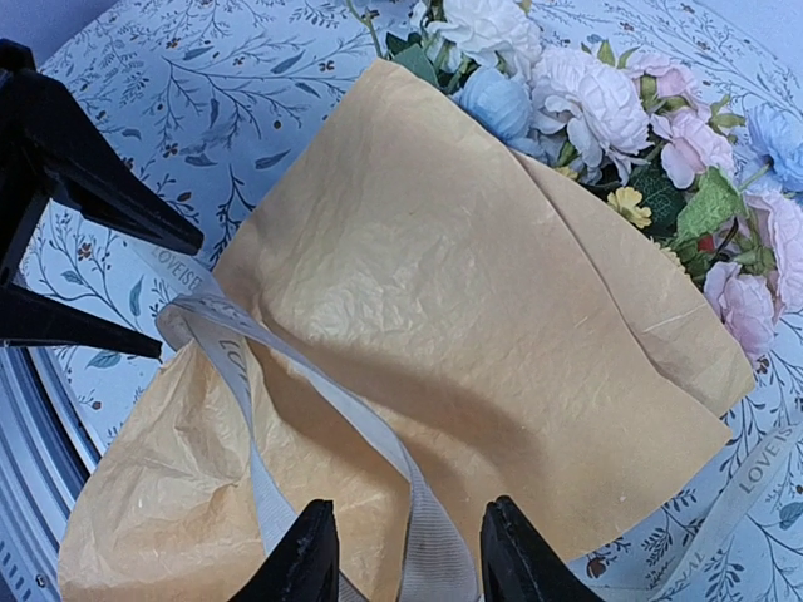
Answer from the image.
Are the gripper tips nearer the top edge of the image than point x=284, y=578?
yes
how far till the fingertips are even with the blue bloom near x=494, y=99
14.2 cm
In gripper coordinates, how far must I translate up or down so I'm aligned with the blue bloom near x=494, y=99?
9.4 cm up
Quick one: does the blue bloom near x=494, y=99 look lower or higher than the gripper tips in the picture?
higher
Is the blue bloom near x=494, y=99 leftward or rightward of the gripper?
right
